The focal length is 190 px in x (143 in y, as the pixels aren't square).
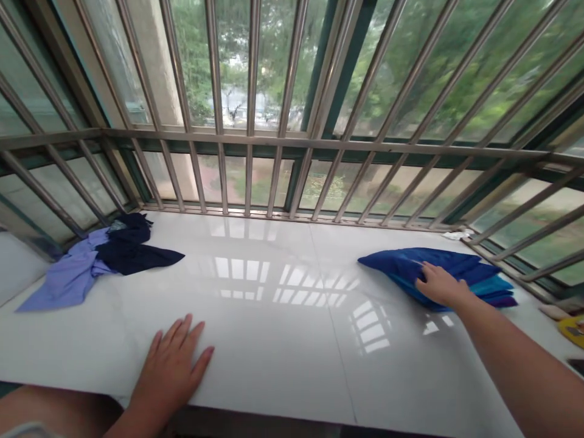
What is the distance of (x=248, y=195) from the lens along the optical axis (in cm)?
75.2

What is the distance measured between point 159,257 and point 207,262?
67.8 centimetres

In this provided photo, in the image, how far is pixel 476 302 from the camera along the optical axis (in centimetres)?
45.3

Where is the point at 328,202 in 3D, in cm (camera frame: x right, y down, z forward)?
(80.9, -51.8, 470.9)

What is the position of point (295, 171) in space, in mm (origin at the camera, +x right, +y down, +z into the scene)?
(8, -253, 762)

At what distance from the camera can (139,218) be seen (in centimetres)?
68.1

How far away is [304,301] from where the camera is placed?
4.971 feet

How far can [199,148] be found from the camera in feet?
2.041

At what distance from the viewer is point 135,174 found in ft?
2.309

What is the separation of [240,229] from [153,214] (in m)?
0.416

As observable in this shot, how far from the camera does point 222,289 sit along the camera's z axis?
1.529 metres

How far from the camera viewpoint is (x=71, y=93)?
16.41 inches

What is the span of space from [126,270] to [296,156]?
2.449 feet

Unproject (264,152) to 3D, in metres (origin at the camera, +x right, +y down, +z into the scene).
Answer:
(-0.097, -0.302, 0.632)

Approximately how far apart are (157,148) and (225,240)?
656mm

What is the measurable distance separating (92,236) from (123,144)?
452 mm

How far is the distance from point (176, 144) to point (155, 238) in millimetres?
677

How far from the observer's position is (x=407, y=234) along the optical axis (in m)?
0.967
